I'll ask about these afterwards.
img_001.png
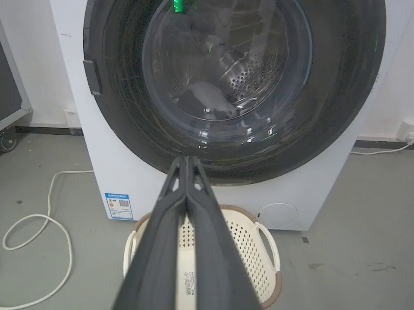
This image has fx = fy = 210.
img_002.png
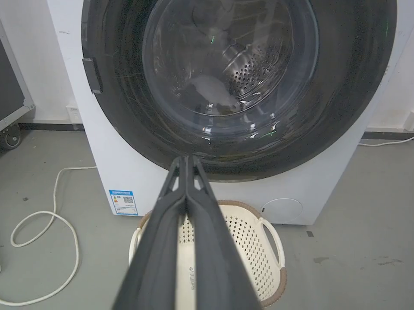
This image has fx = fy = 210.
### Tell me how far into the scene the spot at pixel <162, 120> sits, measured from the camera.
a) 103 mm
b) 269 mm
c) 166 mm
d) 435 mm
d

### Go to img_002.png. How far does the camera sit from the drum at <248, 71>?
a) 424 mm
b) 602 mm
a

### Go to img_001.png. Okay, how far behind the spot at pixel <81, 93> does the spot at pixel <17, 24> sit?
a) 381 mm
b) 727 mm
a

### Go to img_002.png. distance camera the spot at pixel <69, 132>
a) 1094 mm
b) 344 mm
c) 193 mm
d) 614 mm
a

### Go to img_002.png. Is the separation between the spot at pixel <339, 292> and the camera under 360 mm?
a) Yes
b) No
b

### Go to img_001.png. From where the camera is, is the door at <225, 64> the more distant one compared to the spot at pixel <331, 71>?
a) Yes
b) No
a

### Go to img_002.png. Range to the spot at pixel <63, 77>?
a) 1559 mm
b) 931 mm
b

